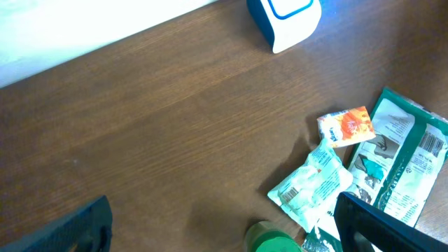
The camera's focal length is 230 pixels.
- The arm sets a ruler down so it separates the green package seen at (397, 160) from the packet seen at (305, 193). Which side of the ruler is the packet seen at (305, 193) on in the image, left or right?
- left
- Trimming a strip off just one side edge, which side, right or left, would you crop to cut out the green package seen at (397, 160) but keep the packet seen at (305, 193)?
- right
